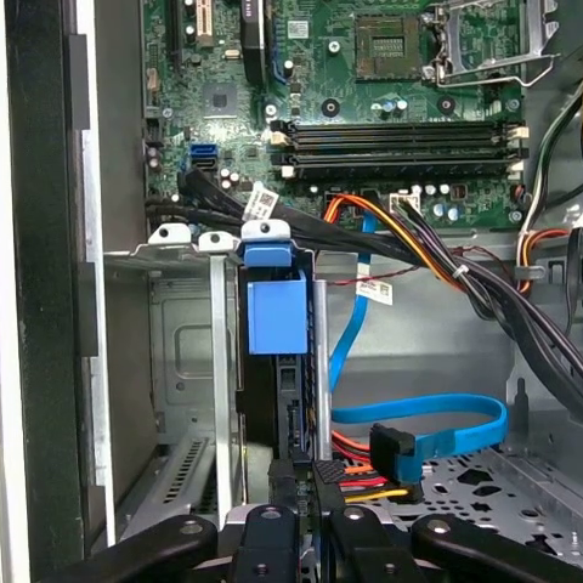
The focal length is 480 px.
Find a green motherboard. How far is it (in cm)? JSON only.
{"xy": [346, 60], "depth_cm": 31.1}
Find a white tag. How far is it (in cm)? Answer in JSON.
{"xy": [374, 290], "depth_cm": 27.0}
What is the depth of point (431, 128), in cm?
30.7
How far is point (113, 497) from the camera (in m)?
0.168
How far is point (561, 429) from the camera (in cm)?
28.9
